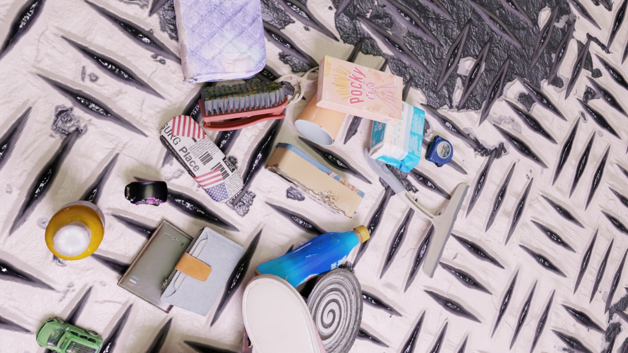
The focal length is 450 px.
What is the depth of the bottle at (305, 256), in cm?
80.1
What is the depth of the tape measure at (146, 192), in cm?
69.2
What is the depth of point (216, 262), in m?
0.70
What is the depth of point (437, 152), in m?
0.92
